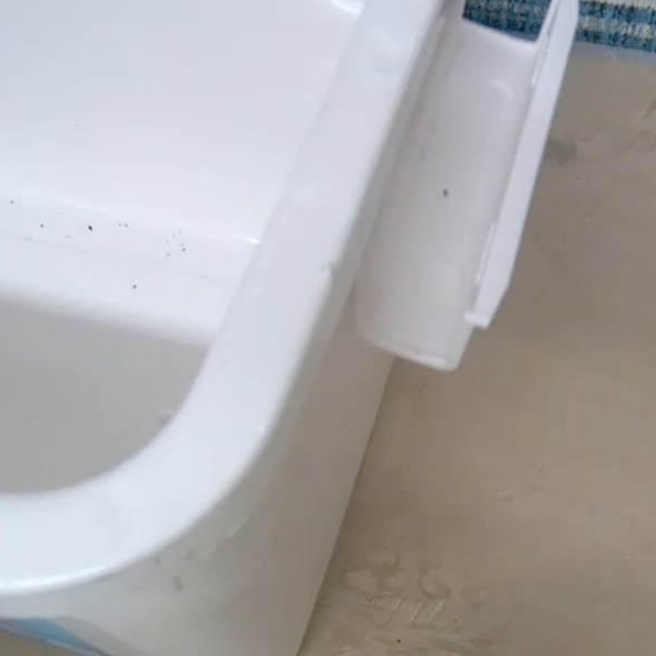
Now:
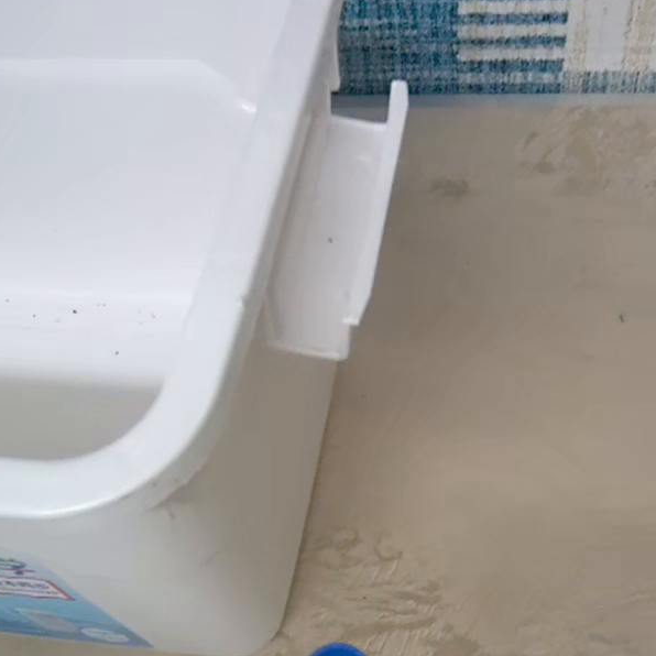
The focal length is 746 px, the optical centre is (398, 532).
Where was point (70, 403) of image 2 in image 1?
[72, 340]
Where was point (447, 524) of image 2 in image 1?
[509, 564]
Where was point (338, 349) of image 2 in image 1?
[446, 355]
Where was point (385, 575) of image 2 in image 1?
[428, 616]
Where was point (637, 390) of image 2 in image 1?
out of view
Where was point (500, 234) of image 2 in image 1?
[608, 216]
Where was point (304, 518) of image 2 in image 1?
[338, 531]
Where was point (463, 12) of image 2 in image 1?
out of view
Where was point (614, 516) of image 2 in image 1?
out of view
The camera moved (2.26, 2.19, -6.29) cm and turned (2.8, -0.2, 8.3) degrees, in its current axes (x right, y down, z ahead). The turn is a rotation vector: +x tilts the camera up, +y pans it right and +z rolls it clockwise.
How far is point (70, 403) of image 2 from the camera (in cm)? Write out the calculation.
In image 1: (72, 340)
Lens distortion: small, but non-square pixels can throw off triangulation
Estimated depth ~ 38.4 cm
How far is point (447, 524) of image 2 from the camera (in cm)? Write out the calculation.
In image 1: (509, 564)
Lens distortion: small
Without the rotation = (509, 564) rotated by (-2.8, 0.2, -8.3) degrees = (518, 584)
Parallax in x = 518 - 447 = 71 px
Pixels from centre = 518 - 398 = 120 px
Depth = (focal length * move right - pixels from centre * move ahead) / parallax = (746 * 2.26 - 120 * (-6.29)) / 71 = (1685.96 - (-754.8)) / 71 = 2440.76 / 71 = 34.4 cm
